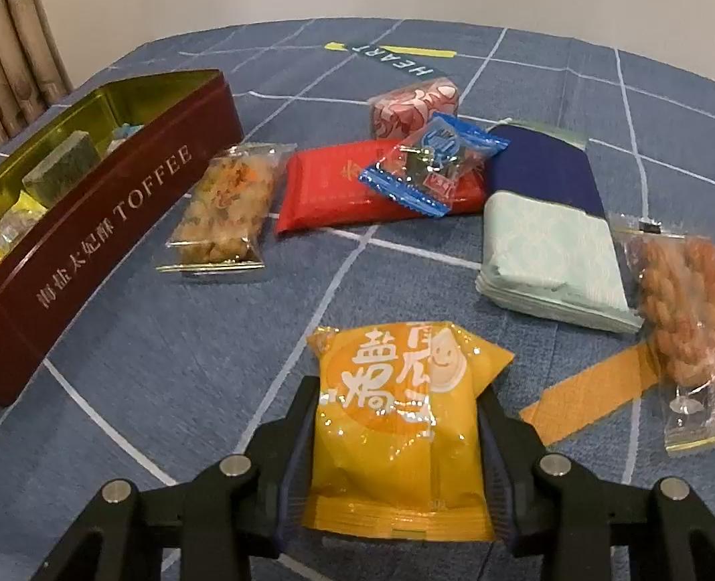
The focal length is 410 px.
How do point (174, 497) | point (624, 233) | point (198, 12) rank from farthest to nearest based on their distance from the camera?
point (198, 12) → point (624, 233) → point (174, 497)

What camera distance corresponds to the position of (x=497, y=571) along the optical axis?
0.09 meters

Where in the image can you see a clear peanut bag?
[224,211]

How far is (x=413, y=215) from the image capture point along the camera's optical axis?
7.11 inches

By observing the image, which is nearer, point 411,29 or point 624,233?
point 624,233

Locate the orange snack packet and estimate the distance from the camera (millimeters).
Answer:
[402,432], 94 millimeters

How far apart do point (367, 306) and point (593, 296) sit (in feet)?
0.27

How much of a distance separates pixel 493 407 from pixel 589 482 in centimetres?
3.4

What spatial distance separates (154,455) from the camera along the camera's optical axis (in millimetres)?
126

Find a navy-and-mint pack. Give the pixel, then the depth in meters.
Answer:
[549, 231], 0.141 meters

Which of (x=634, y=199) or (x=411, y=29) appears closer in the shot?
(x=634, y=199)

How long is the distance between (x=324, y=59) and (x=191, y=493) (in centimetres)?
37.6

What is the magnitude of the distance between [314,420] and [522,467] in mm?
51

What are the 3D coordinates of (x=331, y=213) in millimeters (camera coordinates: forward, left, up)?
(180, 12, 34)

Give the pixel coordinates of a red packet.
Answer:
(348, 191)

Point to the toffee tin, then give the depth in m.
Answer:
[87,231], 0.172 m

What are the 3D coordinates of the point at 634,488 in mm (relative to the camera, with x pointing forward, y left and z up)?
(66, -58, -44)

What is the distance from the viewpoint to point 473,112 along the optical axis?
0.24m

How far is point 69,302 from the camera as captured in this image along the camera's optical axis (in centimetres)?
17.1

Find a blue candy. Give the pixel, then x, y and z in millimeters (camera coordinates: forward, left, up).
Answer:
(435, 164), at (162, -32, 52)

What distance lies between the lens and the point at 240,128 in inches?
9.96

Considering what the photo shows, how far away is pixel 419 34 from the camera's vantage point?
37.2 cm

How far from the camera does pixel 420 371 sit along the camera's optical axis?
0.332ft
